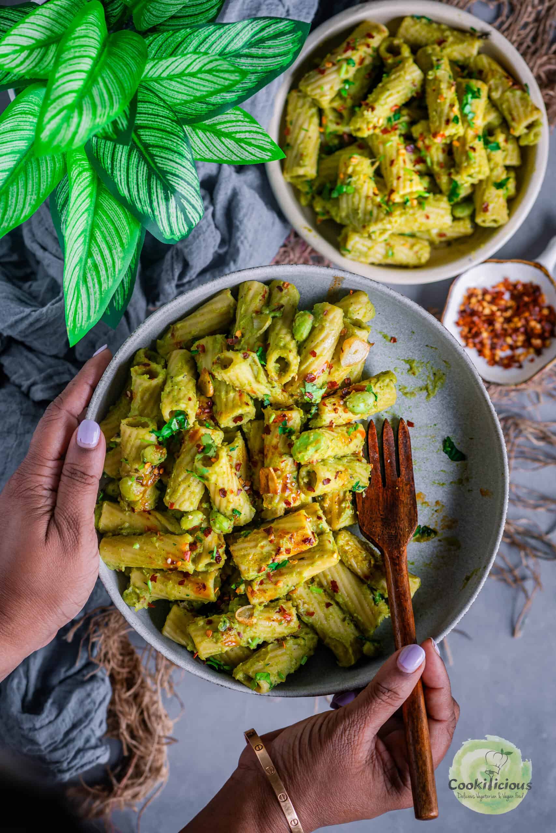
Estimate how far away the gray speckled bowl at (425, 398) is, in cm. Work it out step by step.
Endpoints: (295, 267), (295, 696)
True size ≈ 24.7 cm
Size in pixels = 696 - 267 = 429 px
Focal length ≈ 1090 px
Depth = focal length · true size / size in pixels = 1090 · 24.7 / 429 = 62.8 cm
